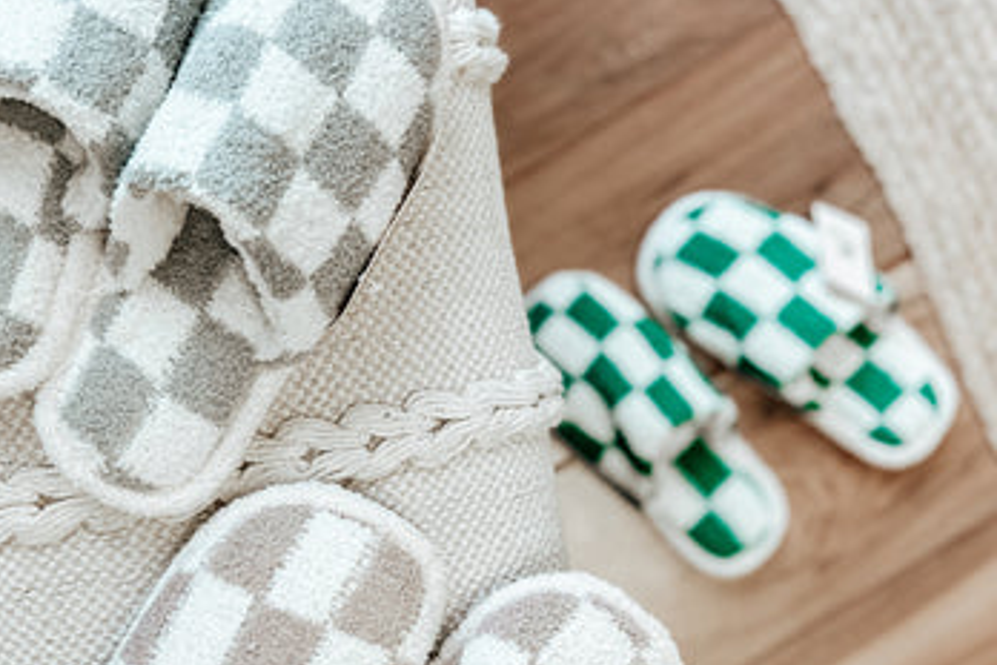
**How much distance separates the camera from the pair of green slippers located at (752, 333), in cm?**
The pair of green slippers located at (752, 333) sits about 113.3cm away.

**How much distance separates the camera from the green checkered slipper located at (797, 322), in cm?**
The green checkered slipper located at (797, 322) sits about 112.8cm away.

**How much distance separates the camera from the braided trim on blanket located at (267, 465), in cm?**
The braided trim on blanket located at (267, 465) sits about 84.0cm away.

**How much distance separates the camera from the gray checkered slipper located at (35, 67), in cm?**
The gray checkered slipper located at (35, 67) sits about 75.8cm away.

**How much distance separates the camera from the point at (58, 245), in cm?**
The point at (58, 245) sits about 79.8cm away.

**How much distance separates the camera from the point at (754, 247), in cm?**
The point at (754, 247) sits about 113.4cm away.

